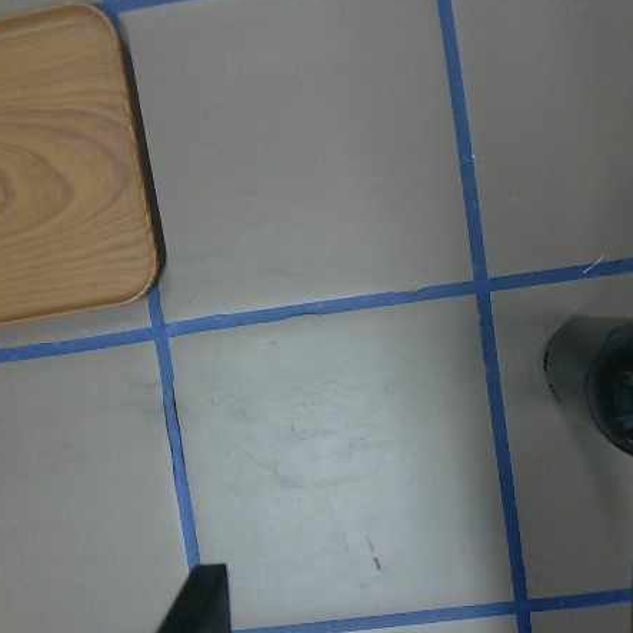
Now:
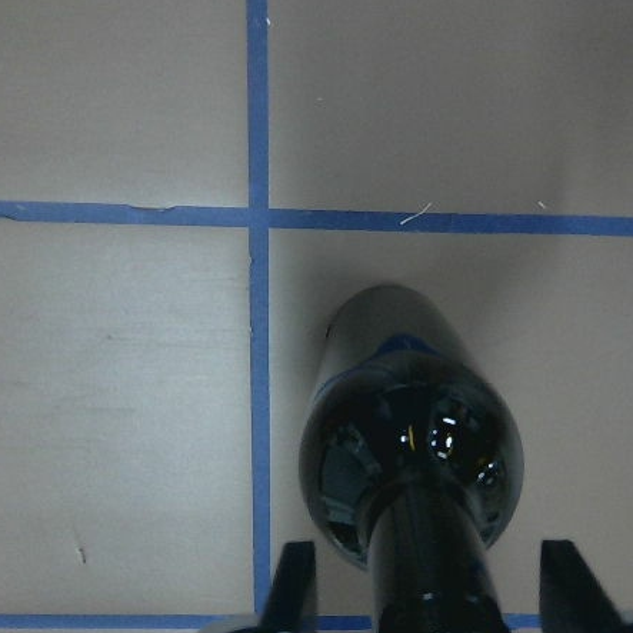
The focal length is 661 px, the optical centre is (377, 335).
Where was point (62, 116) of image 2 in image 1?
[345, 241]
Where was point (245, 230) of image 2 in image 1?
[473, 296]
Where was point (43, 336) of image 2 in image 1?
[340, 394]
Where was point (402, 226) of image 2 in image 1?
[584, 274]
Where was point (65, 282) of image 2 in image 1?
[353, 352]
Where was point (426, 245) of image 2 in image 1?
[604, 284]
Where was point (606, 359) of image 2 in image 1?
out of view
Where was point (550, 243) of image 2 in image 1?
out of view
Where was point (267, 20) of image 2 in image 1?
[473, 156]
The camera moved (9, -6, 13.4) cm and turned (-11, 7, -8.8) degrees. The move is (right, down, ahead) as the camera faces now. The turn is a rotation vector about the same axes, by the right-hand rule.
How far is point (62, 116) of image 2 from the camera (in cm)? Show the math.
Match in image 1: (345, 241)
Lens distortion: small
Without the rotation = (345, 241) rotated by (11, -7, 8.8) degrees = (286, 94)
Disparity in x = 286 − 62 = 224 px
Pixels from centre = 286 − 377 = -91 px
Depth = (focal length × move right − pixels from centre × move ahead) ÷ disparity = (661 × 9 − (-91) × 13.4) ÷ 224 = (5949 − (-1219.4)) ÷ 224 = 7168.4 ÷ 224 = 32.0 cm
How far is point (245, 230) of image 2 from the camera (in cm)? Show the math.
Match in image 1: (473, 296)
Lens distortion: small
Without the rotation = (473, 296) rotated by (11, -7, 8.8) degrees = (408, 176)
Disparity in x = 408 − 245 = 163 px
Pixels from centre = 408 − 377 = 31 px
Depth = (focal length × move right − pixels from centre × move ahead) ÷ disparity = (661 × 9 − 31 × 13.4) ÷ 163 = (5949 − 415.4) ÷ 163 = 5533.6 ÷ 163 = 33.9 cm
